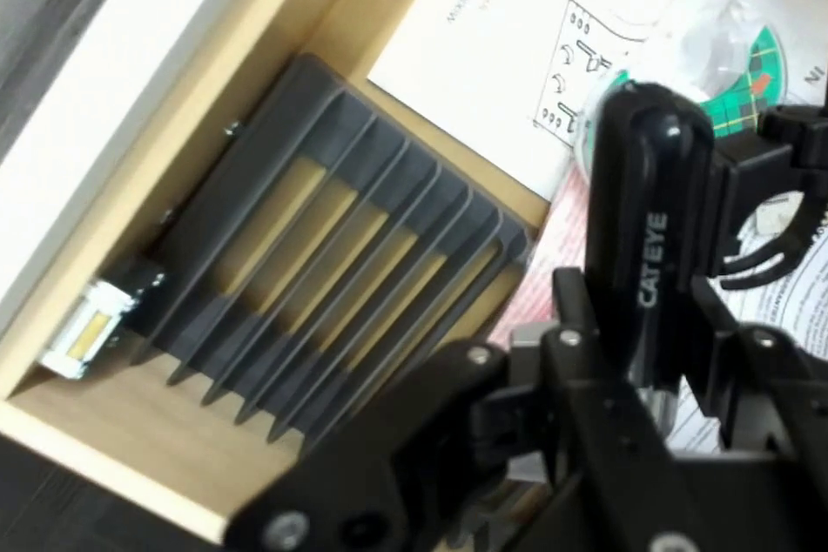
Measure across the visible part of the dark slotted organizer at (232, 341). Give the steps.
Real span ≈ 15.0 cm
Opposite edges: (216, 399), (419, 144)
Span in pixels = √((419 − 216)² + (399 − 144)²) = 326 px
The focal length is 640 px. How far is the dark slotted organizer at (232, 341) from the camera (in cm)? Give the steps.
Distance from the camera = focal length × real span / span in pixels = 640 × 15.0 / 326 = 29.4 cm
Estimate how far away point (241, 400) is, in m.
0.30
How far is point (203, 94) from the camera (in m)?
0.20
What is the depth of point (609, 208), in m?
0.14
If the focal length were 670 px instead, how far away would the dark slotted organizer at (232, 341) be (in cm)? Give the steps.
Distance from the camera = focal length × real span / span in pixels = 670 × 15.0 / 326 = 30.8 cm
